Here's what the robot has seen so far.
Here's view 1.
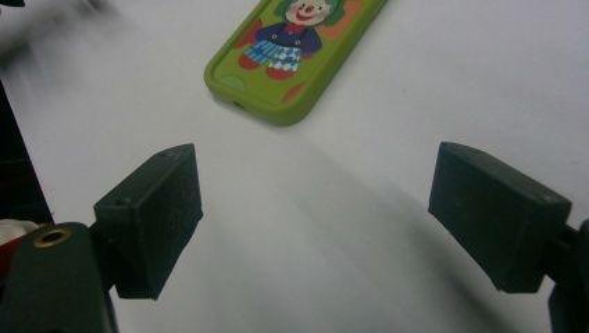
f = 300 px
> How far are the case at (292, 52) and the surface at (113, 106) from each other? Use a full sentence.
The distance separating the case at (292, 52) and the surface at (113, 106) is roughly 14.6 cm.
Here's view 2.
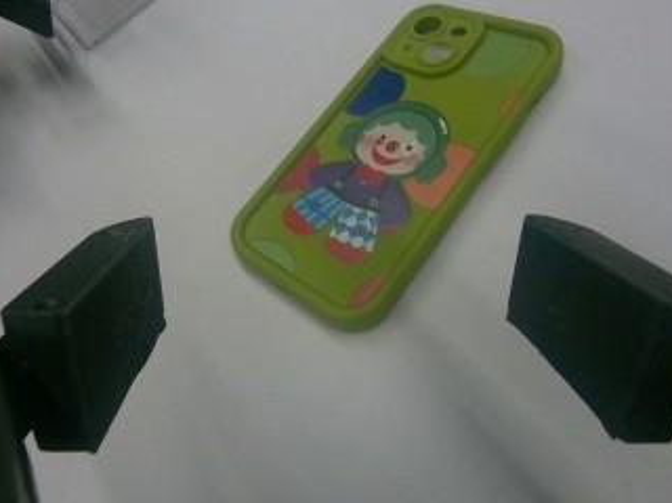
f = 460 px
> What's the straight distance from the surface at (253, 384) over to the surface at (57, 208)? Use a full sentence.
distance from the surface at (253, 384) to the surface at (57, 208) is roughly 16.1 cm
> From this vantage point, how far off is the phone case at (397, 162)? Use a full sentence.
From the look of it, the phone case at (397, 162) is 18.6 cm from the camera.
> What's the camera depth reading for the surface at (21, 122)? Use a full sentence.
Looking through the camera, the surface at (21, 122) is about 28.9 cm away.
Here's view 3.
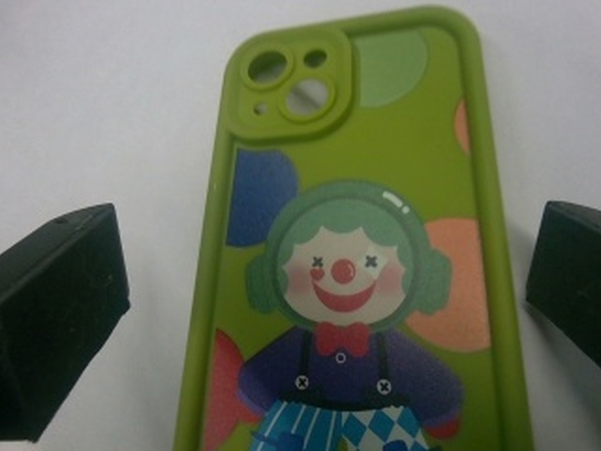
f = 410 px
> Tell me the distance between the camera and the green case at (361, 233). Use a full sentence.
The green case at (361, 233) lies at roughly 10.1 cm from the camera.
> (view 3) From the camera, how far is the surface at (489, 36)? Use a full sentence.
Relative to the camera, the surface at (489, 36) sits at a depth of 12.6 cm.
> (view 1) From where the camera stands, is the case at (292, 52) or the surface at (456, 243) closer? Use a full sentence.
Measured from the camera, the closer of the case at (292, 52) and the surface at (456, 243) is the surface at (456, 243).
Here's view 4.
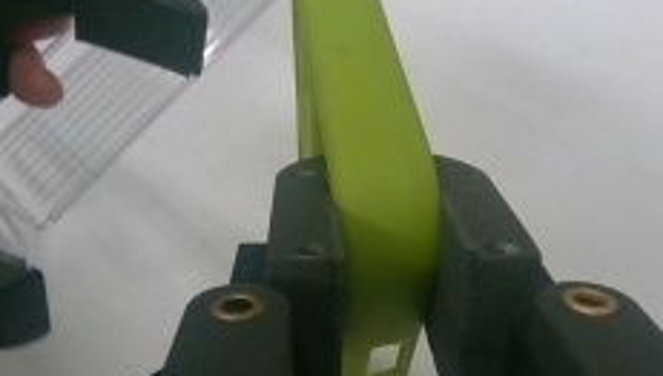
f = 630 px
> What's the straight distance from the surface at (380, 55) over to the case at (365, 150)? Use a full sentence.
Measured point to point, the surface at (380, 55) and the case at (365, 150) are 2.1 cm apart.
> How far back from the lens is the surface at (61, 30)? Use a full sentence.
The surface at (61, 30) appears at a camera distance of 20.0 cm.
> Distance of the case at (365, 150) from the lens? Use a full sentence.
The depth of the case at (365, 150) is 7.8 cm.
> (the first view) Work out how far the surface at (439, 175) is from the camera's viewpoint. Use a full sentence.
The surface at (439, 175) is at a depth of 9.3 cm.
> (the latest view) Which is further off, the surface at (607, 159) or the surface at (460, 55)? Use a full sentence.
Seen from the camera, of the surface at (607, 159) and the surface at (460, 55) the further one is the surface at (460, 55).
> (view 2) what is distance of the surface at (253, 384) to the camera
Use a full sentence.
The surface at (253, 384) is at a depth of 17.1 cm.
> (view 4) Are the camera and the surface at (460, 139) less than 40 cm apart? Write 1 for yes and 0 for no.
1
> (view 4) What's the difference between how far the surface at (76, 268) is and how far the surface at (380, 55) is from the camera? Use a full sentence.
Behind the surface at (380, 55), at a greater camera distance, sits the surface at (76, 268), by 22.5 cm.
